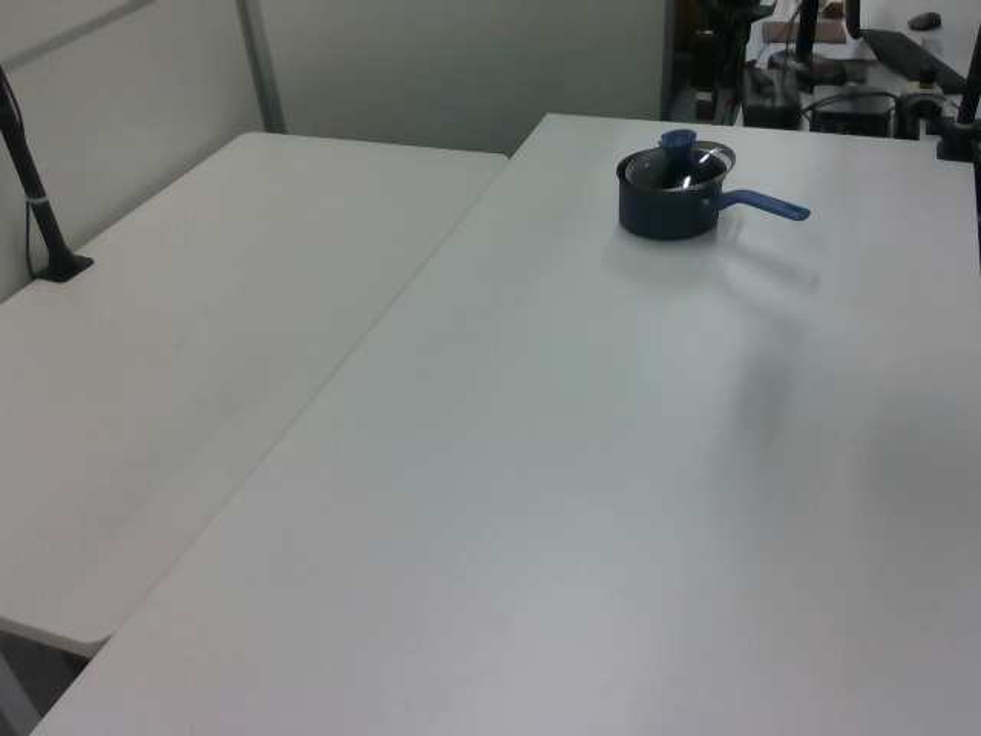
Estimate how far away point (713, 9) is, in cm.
98.8
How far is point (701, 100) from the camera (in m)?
1.033
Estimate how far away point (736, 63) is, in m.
1.093
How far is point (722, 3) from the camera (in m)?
0.979
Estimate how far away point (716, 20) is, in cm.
99.2
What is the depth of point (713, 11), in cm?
98.9
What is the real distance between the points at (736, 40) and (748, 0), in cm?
4.5
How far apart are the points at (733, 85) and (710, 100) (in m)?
0.102
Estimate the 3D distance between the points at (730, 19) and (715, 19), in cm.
1.7
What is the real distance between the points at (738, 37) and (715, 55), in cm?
5.1
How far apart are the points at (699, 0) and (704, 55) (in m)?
0.061
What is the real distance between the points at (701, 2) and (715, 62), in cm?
6.9
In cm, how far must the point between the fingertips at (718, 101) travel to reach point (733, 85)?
4.4
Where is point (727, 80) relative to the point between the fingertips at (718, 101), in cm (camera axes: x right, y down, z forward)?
1.7, -3.3, 2.5
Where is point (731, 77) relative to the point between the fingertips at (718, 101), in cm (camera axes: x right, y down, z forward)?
2.1, -3.5, 2.0
